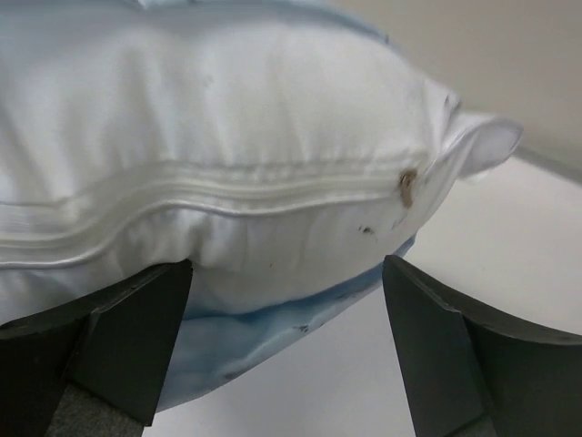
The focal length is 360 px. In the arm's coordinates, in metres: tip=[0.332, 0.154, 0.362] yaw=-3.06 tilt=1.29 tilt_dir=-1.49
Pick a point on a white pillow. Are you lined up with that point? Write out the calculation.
White pillow: pixel (241, 138)
Where the gripper would land if lowered vertically: (286, 268)
Error right in the picture ≈ -0.018 m
Error up in the picture ≈ 0.043 m
Picture right, in the arm's axes = (cos(yaw), sin(yaw)) = (cos(-3.06), sin(-3.06)) = (-0.997, -0.082)
Picture up, in the arm's axes = (-sin(yaw), cos(yaw)) = (0.082, -0.997)
Move = error right × picture right + error up × picture up = -0.018 × (-0.997, -0.082) + 0.043 × (0.082, -0.997) = (0.021, -0.041) m
Target = tip + move = (0.332, 0.154) + (0.021, -0.041) = (0.353, 0.113) m
Distance to move = √(0.021² + (-0.041)²) = 0.046 m
Lined up (within 0.02 m)? 0.046 ≥ 0.02, so no
